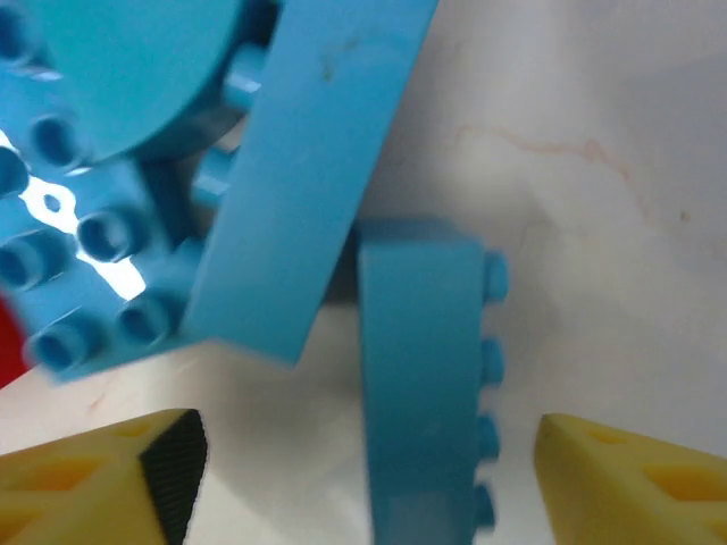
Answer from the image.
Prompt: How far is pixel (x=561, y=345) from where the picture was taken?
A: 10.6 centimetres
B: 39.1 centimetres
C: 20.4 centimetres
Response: A

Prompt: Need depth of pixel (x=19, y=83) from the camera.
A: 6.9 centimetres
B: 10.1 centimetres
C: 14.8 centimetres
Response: A

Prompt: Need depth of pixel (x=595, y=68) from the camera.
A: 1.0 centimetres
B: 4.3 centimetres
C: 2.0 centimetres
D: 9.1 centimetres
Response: D

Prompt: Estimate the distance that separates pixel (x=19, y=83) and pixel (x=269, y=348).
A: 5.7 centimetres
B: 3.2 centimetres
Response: A

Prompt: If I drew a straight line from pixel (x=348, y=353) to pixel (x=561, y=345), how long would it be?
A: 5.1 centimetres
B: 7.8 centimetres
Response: A

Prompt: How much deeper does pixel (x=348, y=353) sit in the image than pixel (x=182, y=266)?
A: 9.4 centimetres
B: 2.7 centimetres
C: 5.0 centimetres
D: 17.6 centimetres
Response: B

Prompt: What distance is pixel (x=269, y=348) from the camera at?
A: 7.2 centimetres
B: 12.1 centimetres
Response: A

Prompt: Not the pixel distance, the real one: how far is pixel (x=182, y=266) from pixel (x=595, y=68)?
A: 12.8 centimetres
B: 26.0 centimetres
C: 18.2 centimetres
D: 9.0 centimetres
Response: D

